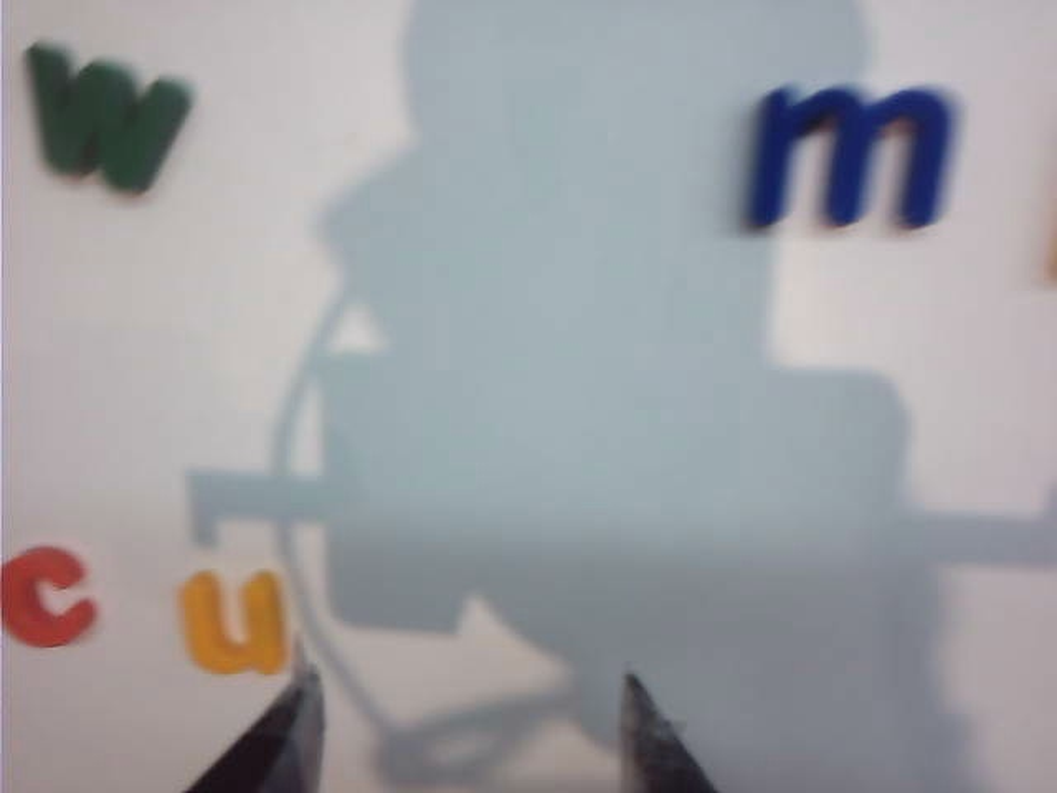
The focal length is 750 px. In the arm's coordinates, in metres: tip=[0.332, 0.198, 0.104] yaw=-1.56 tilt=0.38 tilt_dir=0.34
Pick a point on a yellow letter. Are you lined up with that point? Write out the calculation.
Yellow letter: pixel (261, 653)
Where the gripper would land: (541, 509)
Gap right in the image ≈ -0.065 m
Gap up in the image ≈ -0.038 m
Image right, in the arm's axes = (cos(yaw), sin(yaw)) = (cos(-1.56), sin(-1.56)) = (0.011, -1.000)
Image up, in the arm's axes = (-sin(yaw), cos(yaw)) = (1.000, 0.011)
Move = gap right × image right + gap up × image up = -0.065 × (0.011, -1.000) + (-0.038) × (1.000, 0.011) = (-0.039, 0.065) m
Goal = tip + move = (0.332, 0.198) + (-0.039, 0.065) = (0.293, 0.263) m
Distance to move = √((-0.039)² + 0.065²) = 0.076 m
Lined up (within 0.02 m)? 0.076 ≥ 0.02, so no
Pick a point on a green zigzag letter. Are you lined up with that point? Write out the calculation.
Green zigzag letter: pixel (93, 123)
Where the gripper would land: (541, 509)
Gap right in the image ≈ -0.089 m
Gap up in the image ≈ 0.078 m
Image right, in the arm's axes = (cos(yaw), sin(yaw)) = (cos(-1.56), sin(-1.56)) = (0.011, -1.000)
Image up, in the arm's axes = (-sin(yaw), cos(yaw)) = (1.000, 0.011)
Move = gap right × image right + gap up × image up = -0.089 × (0.011, -1.000) + 0.078 × (1.000, 0.011) = (0.077, 0.090) m
Goal = tip + move = (0.332, 0.198) + (0.077, 0.090) = (0.409, 0.288) m
Distance to move = √(0.077² + 0.090²) = 0.118 m
Lined up (within 0.02 m)? 0.118 ≥ 0.02, so no
